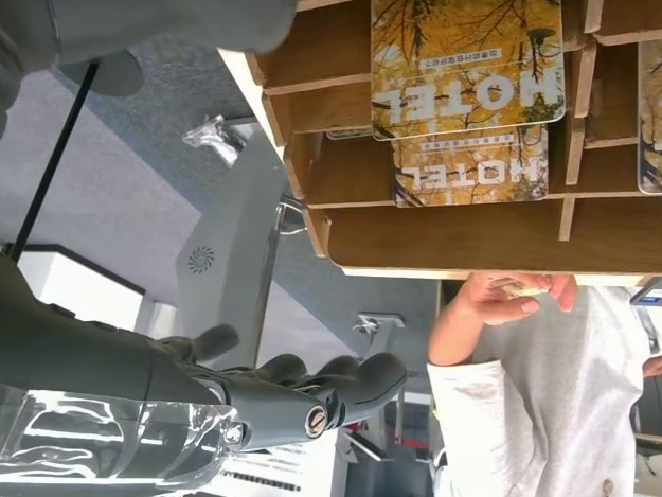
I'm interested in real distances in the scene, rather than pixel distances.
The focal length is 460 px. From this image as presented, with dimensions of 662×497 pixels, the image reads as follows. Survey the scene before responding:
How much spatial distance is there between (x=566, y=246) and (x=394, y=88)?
3.81 inches

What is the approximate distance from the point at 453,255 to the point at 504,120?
7.3 centimetres

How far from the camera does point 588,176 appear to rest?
0.17m

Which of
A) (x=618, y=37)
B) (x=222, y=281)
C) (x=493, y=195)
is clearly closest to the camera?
(x=618, y=37)

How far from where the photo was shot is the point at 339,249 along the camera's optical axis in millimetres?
216

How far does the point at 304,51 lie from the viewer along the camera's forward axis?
16.8 centimetres

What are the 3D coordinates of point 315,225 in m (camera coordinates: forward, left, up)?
(0.210, 0.008, 0.011)

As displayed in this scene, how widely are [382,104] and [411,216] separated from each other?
71mm

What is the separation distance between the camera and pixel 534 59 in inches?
5.44

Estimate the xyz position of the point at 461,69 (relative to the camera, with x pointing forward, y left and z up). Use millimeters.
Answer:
(144, -40, 55)

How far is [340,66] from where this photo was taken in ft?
0.53

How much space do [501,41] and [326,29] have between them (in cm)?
6.2

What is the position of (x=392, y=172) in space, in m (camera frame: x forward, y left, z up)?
(0.186, -0.024, 0.031)

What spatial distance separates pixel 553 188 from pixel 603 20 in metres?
0.06

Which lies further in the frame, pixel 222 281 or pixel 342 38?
pixel 222 281

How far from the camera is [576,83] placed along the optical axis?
0.15 meters

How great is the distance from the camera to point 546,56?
0.14 m

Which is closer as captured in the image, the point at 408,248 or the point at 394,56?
the point at 394,56

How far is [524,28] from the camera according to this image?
0.14 m

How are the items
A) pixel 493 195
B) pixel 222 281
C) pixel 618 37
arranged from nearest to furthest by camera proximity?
pixel 618 37 → pixel 493 195 → pixel 222 281

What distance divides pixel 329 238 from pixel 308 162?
0.04m

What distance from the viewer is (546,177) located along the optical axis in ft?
0.56
